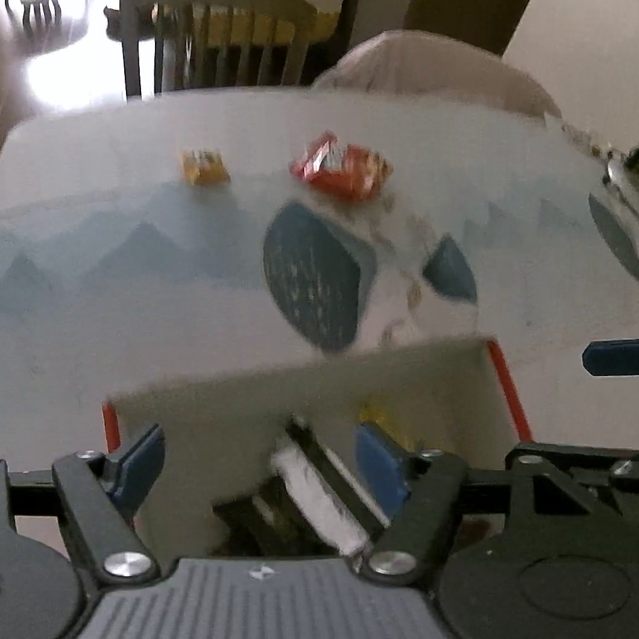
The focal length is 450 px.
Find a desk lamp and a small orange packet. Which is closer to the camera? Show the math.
Desk lamp: at (636, 191), depth: about 64.8 cm
Small orange packet: at (203, 166), depth: about 47.5 cm
Comparison: 47.5 < 64.8
Closer: small orange packet
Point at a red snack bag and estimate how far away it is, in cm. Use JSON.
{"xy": [342, 166], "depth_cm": 49.8}
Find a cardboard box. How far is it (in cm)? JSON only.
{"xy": [266, 398], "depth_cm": 30.9}
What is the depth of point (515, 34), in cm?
101.7
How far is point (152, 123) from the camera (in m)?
0.534
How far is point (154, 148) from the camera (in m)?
0.511
